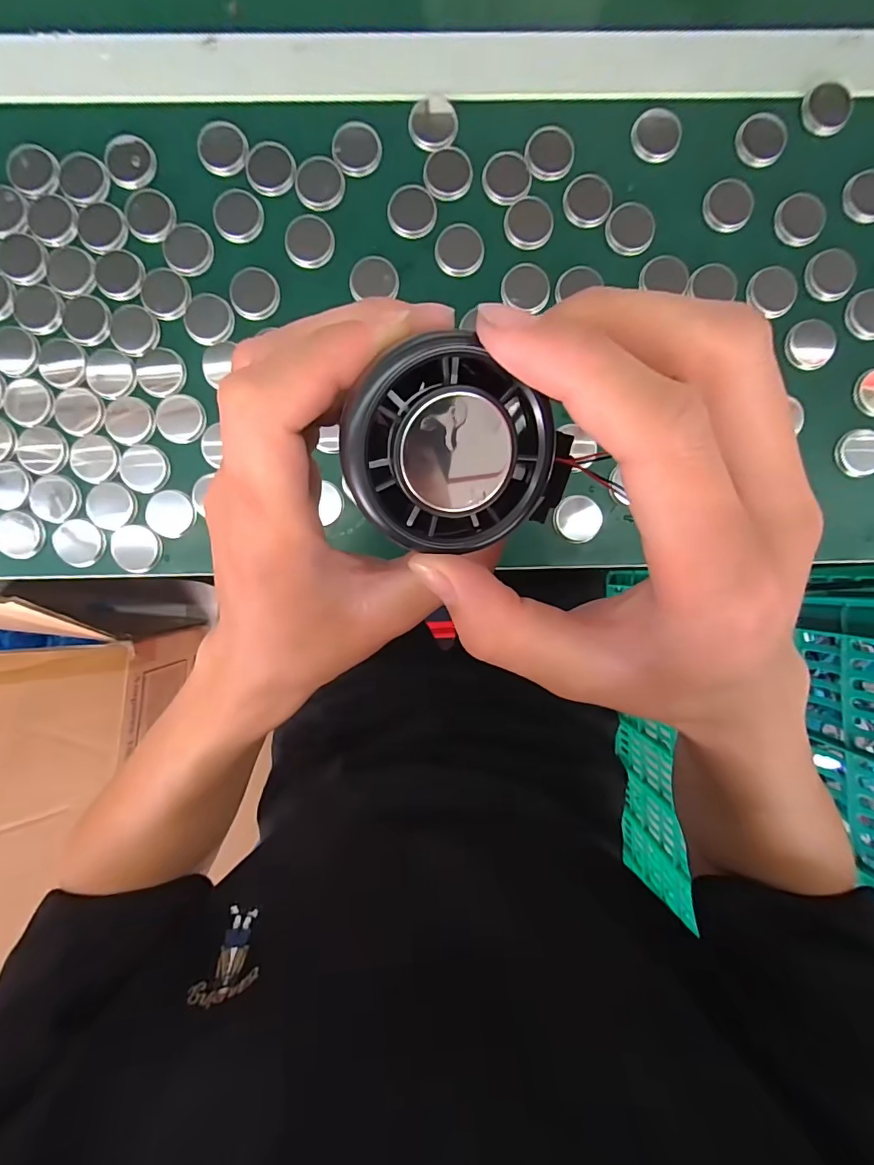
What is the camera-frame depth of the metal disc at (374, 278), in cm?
30.8
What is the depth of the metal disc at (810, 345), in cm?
31.4
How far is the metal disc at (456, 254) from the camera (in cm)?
30.9
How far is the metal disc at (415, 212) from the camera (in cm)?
31.0
